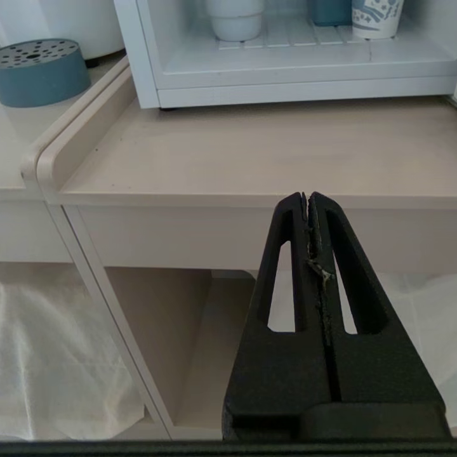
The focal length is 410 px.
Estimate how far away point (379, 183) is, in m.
0.352
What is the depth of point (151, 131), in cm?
44.3
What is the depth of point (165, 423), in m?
0.683
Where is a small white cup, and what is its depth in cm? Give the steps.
Position in the image: (374, 23)
Edge pixels: (352, 19), (399, 19)
Apparent size = 399 - 352 = 47 px
True size ≈ 5.3 cm
Distance = focal length · true size / apparent size = 410 · 5.3 / 47 = 46.2 cm
